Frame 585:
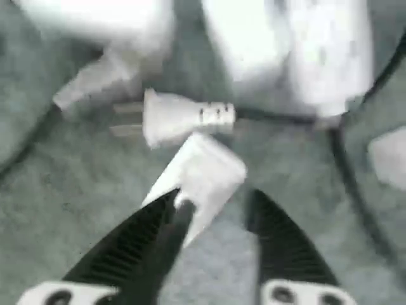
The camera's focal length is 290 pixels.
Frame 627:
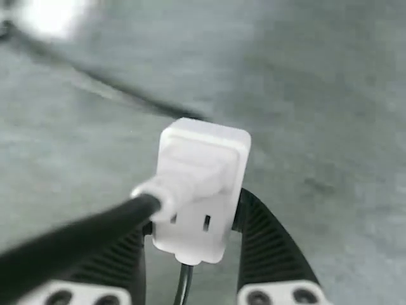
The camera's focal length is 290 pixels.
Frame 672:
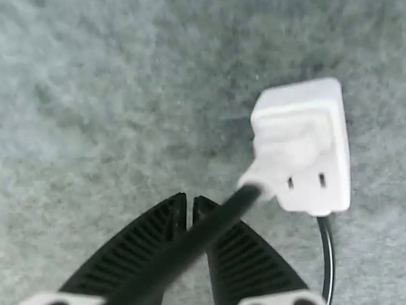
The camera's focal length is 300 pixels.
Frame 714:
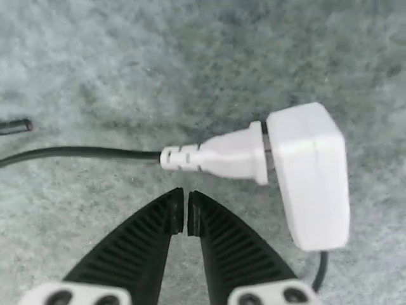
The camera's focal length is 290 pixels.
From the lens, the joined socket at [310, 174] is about 91 millimeters away.
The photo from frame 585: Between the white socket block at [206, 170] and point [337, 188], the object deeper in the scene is point [337, 188].
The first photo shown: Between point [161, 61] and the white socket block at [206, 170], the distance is 57 millimeters.
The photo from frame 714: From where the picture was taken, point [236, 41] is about 99 millimeters away.
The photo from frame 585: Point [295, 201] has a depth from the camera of 150 millimeters.
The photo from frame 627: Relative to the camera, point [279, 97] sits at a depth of 177 millimeters.
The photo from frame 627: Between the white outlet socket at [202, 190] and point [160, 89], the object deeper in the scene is point [160, 89].
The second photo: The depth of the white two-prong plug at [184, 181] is 99 millimeters.
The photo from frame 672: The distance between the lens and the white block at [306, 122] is 99 millimeters.
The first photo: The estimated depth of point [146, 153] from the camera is 143 millimeters.
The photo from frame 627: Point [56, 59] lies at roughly 169 millimeters from the camera.
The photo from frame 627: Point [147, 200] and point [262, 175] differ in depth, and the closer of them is point [147, 200].
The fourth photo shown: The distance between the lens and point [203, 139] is 119 millimeters.
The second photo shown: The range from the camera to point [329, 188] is 198 millimeters.
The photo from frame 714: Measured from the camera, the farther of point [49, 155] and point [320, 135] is point [49, 155].
